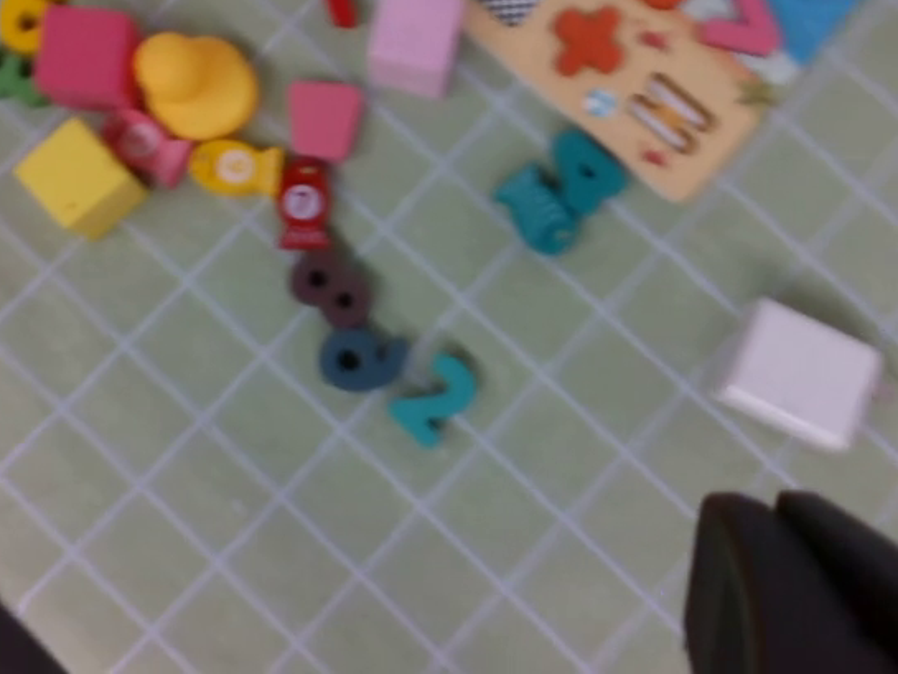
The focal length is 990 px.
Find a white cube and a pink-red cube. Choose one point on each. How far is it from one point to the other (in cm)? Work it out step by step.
White cube: pixel (799, 373), depth ≈ 42.5 cm
Pink-red cube: pixel (86, 56), depth ≈ 43.1 cm
Offset across the image ≈ 33.3 cm
Depth offset = 43.1 − 42.5 = 0.6 cm
Total distance = √(offset across the image² + depth offset²) = √(33.3² + 0.6²) = 33.3 cm
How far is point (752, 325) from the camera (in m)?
0.437
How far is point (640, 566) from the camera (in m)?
0.437
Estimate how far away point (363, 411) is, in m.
0.448
